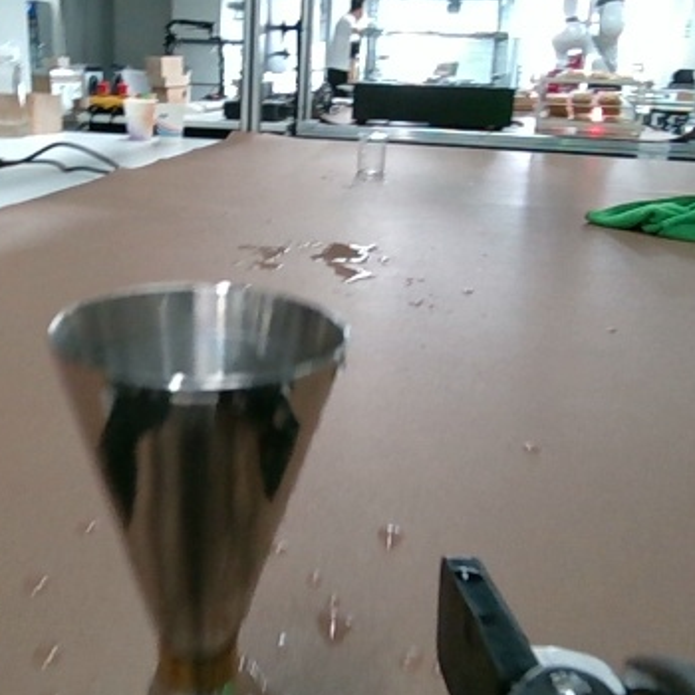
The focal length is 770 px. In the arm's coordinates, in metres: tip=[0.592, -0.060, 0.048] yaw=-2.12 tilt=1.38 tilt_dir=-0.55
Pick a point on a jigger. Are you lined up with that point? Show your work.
Jigger: at (161, 404)
Where the gripper would land if lowered vertically: (214, 626)
Gap right in the picture ≈ -0.007 m
Gap up in the picture ≈ -0.021 m (measured in the arm's xy plane; from this camera angle, the point appears above the landing spot)
Picture right, in the arm's axes = (cos(yaw), sin(yaw)) = (cos(-2.12), sin(-2.12)) = (-0.522, -0.853)
Picture up, in the arm's axes = (-sin(yaw), cos(yaw)) = (0.853, -0.522)
Move = gap right × picture right + gap up × picture up = -0.007 × (-0.522, -0.853) + (-0.021) × (0.853, -0.522) = (-0.014, 0.017) m
Target = tip + move = (0.592, -0.060) + (-0.014, 0.017) = (0.578, -0.043) m
Distance to move = √((-0.014)² + 0.017²) = 0.022 m
Lined up (within 0.02 m)? 0.022 ≥ 0.02, so no
